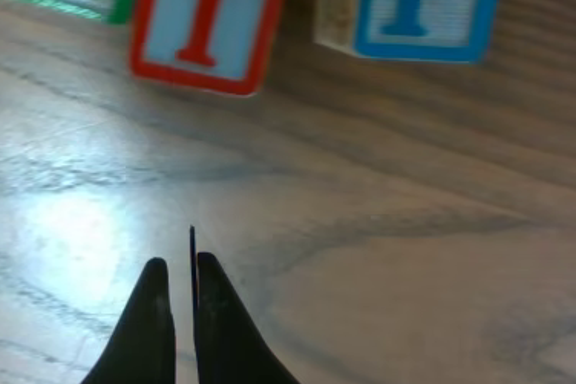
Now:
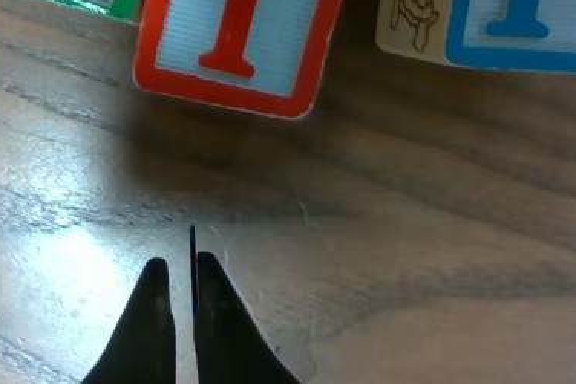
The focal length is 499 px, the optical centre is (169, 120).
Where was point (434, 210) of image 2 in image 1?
[362, 168]
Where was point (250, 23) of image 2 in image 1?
[213, 27]
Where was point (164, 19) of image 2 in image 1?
[150, 24]
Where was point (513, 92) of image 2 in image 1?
[421, 74]
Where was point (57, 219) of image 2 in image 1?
[64, 181]
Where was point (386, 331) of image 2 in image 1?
[328, 265]
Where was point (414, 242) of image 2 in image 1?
[348, 193]
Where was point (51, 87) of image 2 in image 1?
[58, 75]
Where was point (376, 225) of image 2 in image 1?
[318, 181]
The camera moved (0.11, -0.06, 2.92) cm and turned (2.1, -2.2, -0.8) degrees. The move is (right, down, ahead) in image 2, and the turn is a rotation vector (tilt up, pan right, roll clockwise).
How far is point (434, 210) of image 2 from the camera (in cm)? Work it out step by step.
Match in image 1: (362, 168)
Lens distortion: small
Without the rotation = (362, 168) rotated by (-2.1, 2.2, 0.8) degrees = (384, 190)
Shift in x = 384 - 434 = -50 px
Pixels from centre = 384 - 169 = 215 px
Depth = (focal length * move right - pixels from centre * move ahead) / shift = (499 * 0.11 - 215 * 2.92) / (-50) = (54.89 - 627.8) / (-50) = -572.91 / (-50) = 11.5 cm
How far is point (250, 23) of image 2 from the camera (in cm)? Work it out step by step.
Match in image 1: (213, 27)
Lens distortion: small
Without the rotation = (213, 27) rotated by (-2.1, 2.2, 0.8) degrees = (233, 46)
Shift in y = 46 - 23 = 23 px
Pixels from centre = 46 - 120 = -74 px
Depth = (focal length * move down - pixels from centre * move ahead) / shift = (499 * (-0.06) - (-74) * 2.92) / 23 = (-29.94 - (-216.08)) / 23 = 186.14 / 23 = 8.1 cm
